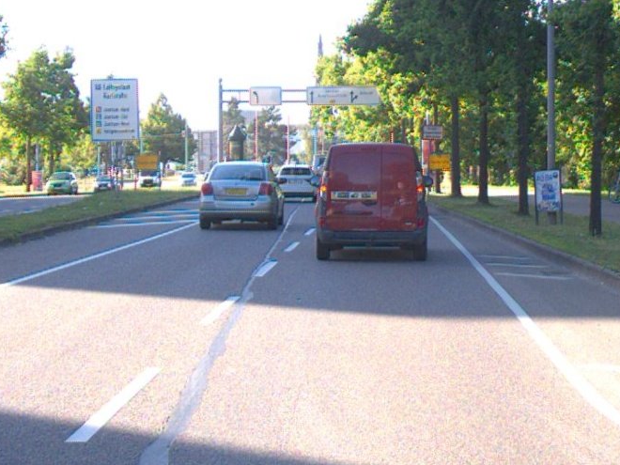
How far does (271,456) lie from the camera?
26.7ft

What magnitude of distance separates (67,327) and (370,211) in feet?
30.4

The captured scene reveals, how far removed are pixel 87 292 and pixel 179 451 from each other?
10008 millimetres

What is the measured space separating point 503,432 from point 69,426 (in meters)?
2.54

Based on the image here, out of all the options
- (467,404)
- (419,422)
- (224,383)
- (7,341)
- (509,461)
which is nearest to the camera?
(509,461)

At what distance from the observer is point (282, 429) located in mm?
8862

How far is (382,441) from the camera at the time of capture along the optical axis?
8555 mm

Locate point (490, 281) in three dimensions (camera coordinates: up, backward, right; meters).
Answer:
(-0.60, -19.62, 2.35)

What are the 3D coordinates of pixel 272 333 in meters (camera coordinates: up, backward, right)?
(-0.86, -13.73, -0.32)

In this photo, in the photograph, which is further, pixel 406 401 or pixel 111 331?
pixel 111 331

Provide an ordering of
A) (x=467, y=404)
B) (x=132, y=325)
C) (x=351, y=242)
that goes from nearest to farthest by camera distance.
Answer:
(x=467, y=404), (x=132, y=325), (x=351, y=242)

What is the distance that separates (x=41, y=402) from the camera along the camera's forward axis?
32.3ft

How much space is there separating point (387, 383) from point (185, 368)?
1.60 metres

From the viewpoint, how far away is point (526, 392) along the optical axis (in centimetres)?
1026

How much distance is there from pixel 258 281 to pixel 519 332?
20.3 ft

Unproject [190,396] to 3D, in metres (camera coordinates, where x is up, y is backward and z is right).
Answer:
(-1.02, -10.09, -0.78)

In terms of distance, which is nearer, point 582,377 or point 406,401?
point 406,401

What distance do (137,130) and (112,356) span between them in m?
39.7

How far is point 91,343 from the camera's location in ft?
42.5

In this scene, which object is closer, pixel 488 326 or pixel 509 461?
pixel 509 461

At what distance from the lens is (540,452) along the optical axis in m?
8.17

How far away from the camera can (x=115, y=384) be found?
35.0 feet

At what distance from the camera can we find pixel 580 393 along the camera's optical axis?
33.6 feet
